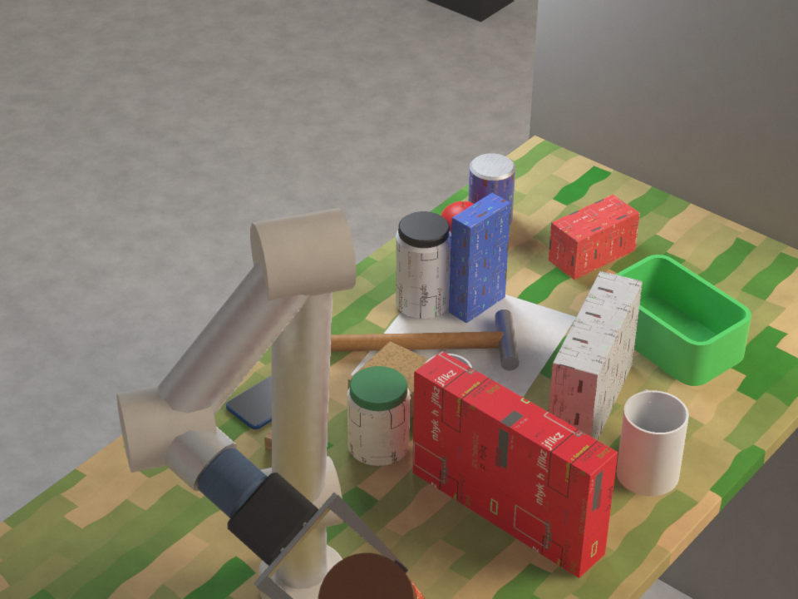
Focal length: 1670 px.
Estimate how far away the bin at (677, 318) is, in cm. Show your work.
Real size ≈ 15.2 cm
Edge pixels: (650, 360), (703, 279)
Apparent size = sqrt((703 - 650)^2 + (360 - 279)^2) = 97 px
Distance from the camera = focal length * real size / apparent size = 1670 * 15.2 / 97 = 261.7 cm
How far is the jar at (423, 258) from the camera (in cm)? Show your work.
Real size ≈ 16.5 cm
Edge pixels: (423, 211), (423, 319)
Apparent size = 319 - 211 = 108 px
Distance from the camera = focal length * real size / apparent size = 1670 * 16.5 / 108 = 255.1 cm
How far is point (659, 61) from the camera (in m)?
2.682
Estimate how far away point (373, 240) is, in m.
4.198
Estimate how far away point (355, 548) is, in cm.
218.0
